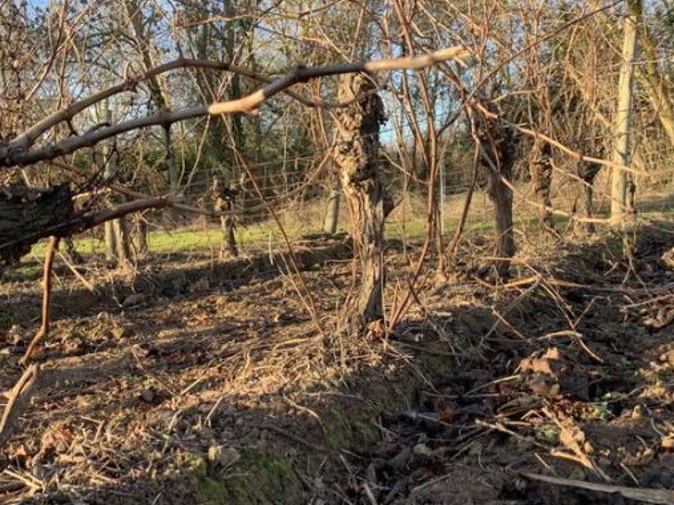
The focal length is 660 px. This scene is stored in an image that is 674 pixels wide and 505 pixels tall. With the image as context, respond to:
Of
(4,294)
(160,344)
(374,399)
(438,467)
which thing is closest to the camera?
(438,467)

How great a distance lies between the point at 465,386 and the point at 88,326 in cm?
341

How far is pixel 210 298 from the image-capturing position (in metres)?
6.45

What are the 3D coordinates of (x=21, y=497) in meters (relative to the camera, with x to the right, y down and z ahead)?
(-1.04, 0.81, 2.15)

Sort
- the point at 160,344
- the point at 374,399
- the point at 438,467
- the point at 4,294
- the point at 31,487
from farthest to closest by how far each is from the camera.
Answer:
the point at 4,294, the point at 160,344, the point at 374,399, the point at 438,467, the point at 31,487

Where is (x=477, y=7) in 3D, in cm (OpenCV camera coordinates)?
(120, -209, 562)

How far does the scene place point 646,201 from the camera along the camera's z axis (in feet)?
36.4

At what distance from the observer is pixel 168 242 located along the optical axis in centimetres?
1123

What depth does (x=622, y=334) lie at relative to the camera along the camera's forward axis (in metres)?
4.31

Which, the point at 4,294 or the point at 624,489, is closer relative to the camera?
the point at 624,489

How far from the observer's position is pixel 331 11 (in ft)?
23.9

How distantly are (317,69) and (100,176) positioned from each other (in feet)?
3.37

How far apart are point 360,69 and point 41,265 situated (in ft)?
23.1

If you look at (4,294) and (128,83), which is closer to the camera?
(128,83)

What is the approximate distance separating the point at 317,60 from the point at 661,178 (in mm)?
6823

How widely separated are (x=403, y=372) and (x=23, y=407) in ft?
6.79

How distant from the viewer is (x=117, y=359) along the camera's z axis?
456 cm

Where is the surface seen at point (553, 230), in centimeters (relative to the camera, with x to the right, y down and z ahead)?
(215, -22, 654)

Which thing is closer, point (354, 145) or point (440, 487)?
point (440, 487)

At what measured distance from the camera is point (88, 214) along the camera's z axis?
200 centimetres

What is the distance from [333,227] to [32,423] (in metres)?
7.14

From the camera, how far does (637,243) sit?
6753 mm

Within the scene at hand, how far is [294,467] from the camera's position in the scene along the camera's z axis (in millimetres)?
2729
